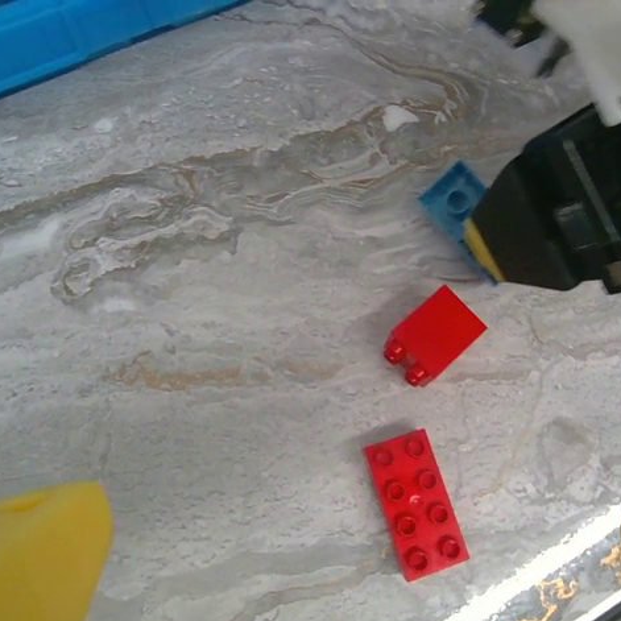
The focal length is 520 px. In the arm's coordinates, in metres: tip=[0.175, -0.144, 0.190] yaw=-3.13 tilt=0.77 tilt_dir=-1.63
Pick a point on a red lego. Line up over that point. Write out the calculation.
Red lego: at (423, 526)
Going straight down, the gripper lands at: (341, 496)
Gap right in the image ≈ 0.038 m
Gap up in the image ≈ -0.012 m
Image right, in the arm's axes = (cos(yaw), sin(yaw)) = (cos(-3.13), sin(-3.13)) = (-1.000, -0.012)
Image up, in the arm's axes = (-sin(yaw), cos(yaw)) = (0.012, -1.000)
Move = gap right · image right + gap up · image up = 0.038 · (-1.000, -0.012) + (-0.012) · (0.012, -1.000) = (-0.038, 0.012) m
Goal = tip + move = (0.175, -0.144) + (-0.038, 0.012) = (0.137, -0.132) m
Length of the move = √((-0.038)² + 0.012²) = 0.040 m
Lined up before the move (within 0.02 m)? 0.040 ≥ 0.02, so no
